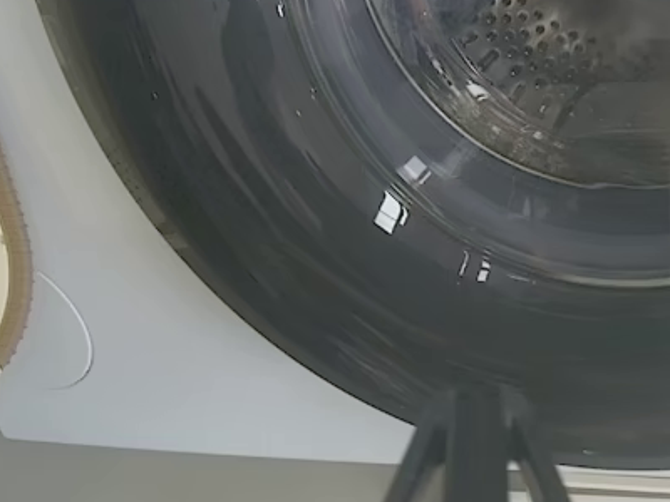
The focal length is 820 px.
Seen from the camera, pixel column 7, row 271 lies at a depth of 0.471 meters.
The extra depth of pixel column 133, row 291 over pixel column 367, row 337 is 0.084 meters.
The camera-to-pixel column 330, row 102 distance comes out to 0.382 meters.
